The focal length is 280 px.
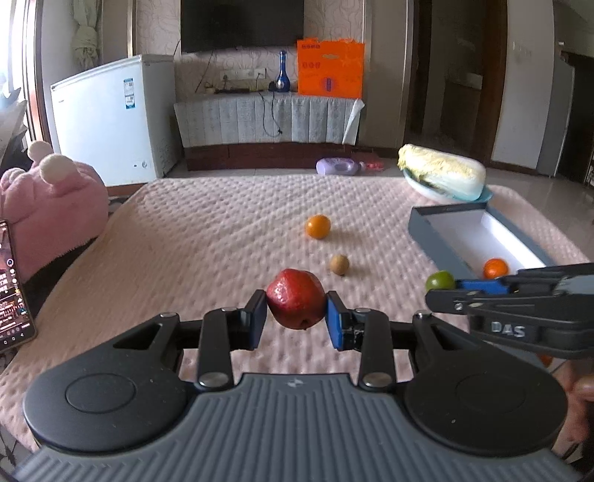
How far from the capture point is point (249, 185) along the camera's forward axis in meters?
0.53

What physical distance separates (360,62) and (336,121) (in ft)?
1.39

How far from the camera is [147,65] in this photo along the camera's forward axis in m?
1.27

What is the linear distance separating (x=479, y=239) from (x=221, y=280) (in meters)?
0.40

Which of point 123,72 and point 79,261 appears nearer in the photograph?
point 79,261

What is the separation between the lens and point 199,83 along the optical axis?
1.85m

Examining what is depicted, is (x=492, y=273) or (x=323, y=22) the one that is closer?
(x=492, y=273)

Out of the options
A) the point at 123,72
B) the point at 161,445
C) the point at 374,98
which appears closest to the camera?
the point at 161,445

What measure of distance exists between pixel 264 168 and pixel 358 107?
736 mm

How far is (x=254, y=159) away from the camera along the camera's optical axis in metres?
1.79

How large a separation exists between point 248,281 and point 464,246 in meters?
0.32

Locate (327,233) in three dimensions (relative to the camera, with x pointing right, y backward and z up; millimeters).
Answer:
(44, -389, -1)

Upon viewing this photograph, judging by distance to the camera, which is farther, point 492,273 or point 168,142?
point 168,142

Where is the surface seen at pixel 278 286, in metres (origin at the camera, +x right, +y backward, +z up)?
(-0.010, -0.151, -0.029)

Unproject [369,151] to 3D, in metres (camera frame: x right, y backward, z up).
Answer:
(0.571, -2.060, 0.635)

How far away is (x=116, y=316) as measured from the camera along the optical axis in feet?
0.83

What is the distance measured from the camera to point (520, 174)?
2241 mm

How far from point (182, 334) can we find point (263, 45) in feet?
6.91

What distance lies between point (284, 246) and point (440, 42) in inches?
142.40

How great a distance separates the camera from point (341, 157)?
180.2 centimetres

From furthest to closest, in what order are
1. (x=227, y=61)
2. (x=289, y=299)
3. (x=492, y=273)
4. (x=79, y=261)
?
(x=227, y=61) > (x=79, y=261) > (x=492, y=273) > (x=289, y=299)

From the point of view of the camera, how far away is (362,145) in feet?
6.98

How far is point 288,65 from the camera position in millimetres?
1756
